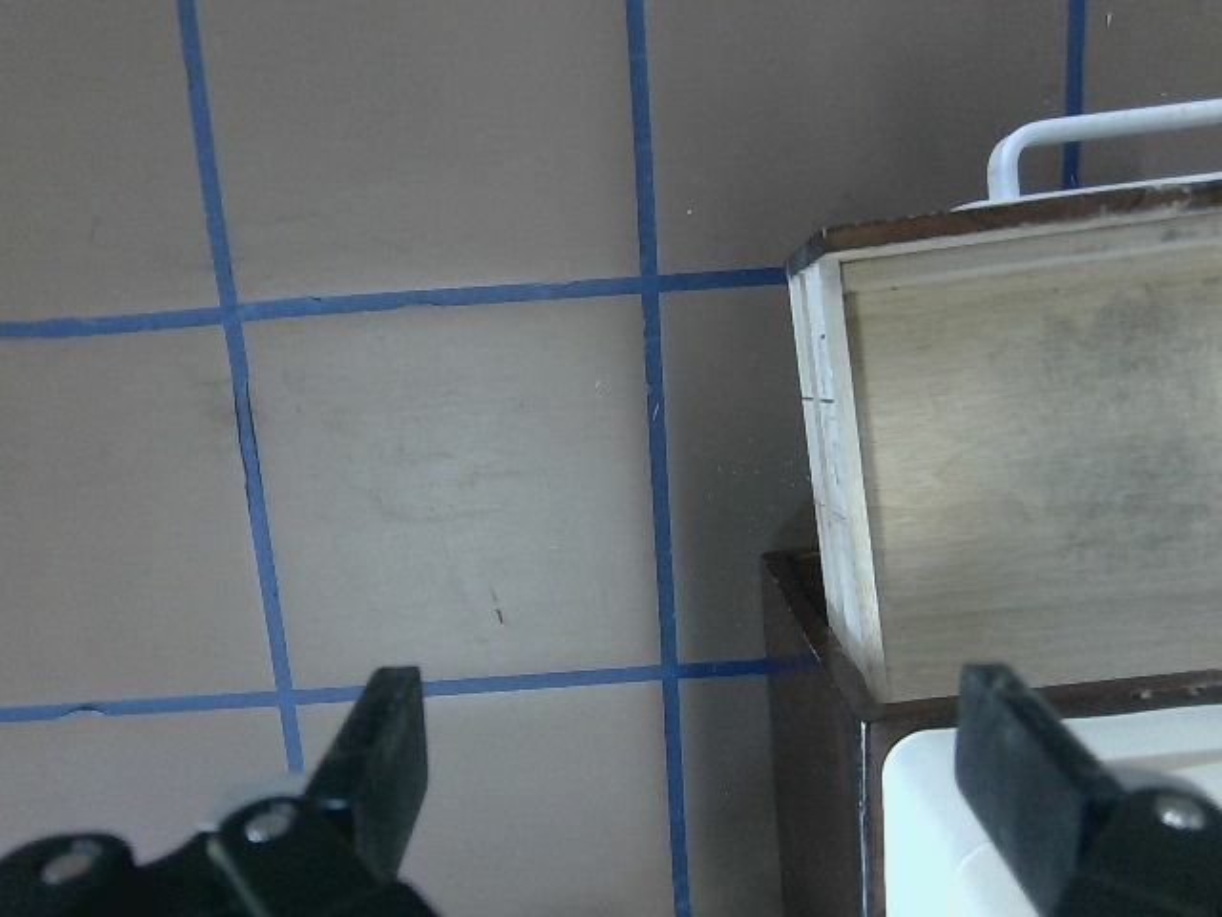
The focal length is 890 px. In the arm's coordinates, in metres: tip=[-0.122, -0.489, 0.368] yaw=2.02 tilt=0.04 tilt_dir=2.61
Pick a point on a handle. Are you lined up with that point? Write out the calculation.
Handle: pixel (1177, 115)
Going straight down, the gripper lands at: (641, 406)
Offset right in the picture ≈ 0.215 m
Offset up in the picture ≈ 0.134 m
Picture right, in the arm's axes = (cos(yaw), sin(yaw)) = (cos(2.02), sin(2.02)) = (-0.434, 0.901)
Picture up, in the arm's axes = (-sin(yaw), cos(yaw)) = (-0.901, -0.434)
Move = offset right × picture right + offset up × picture up = 0.215 × (-0.434, 0.901) + 0.134 × (-0.901, -0.434) = (-0.214, 0.136) m
Goal = tip + move = (-0.122, -0.489) + (-0.214, 0.136) = (-0.336, -0.353) m
Length of the move = √((-0.214)² + 0.136²) = 0.254 m
Lined up (within 0.02 m)? 0.254 ≥ 0.02, so no
